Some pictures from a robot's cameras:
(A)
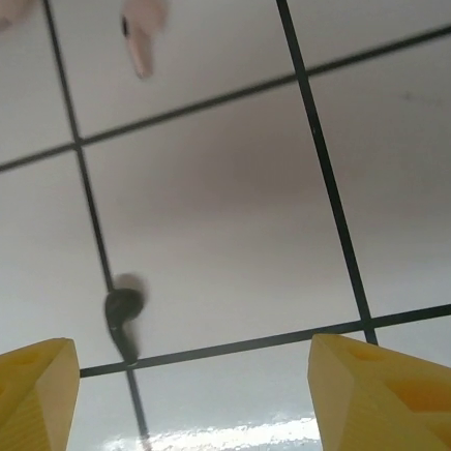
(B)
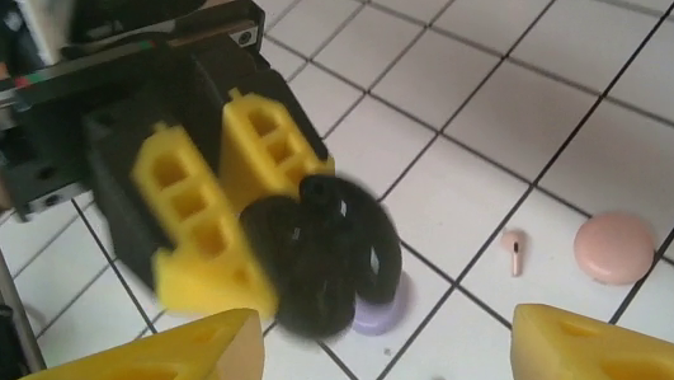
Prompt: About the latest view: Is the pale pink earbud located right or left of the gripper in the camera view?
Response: Right.

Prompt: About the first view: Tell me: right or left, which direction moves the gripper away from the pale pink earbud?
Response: Right.

